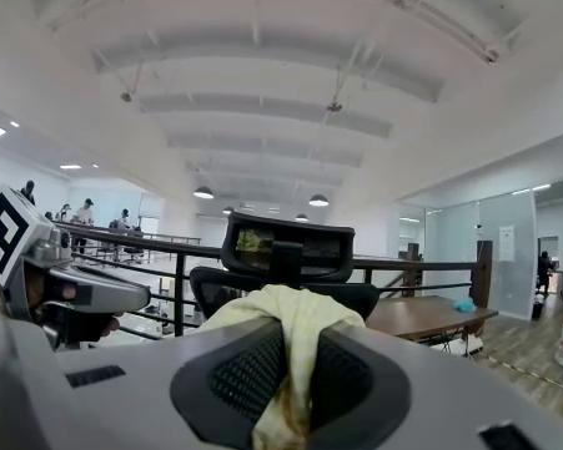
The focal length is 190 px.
What depth does the camera see pixel (244,110) at? 11.2ft
Who's closer to the camera, pixel (174,218) or pixel (131,141)? pixel (131,141)
Please report the distance between the lens and pixel (370,80). 6.9ft
depth from camera for pixel (272,182) 19.3ft
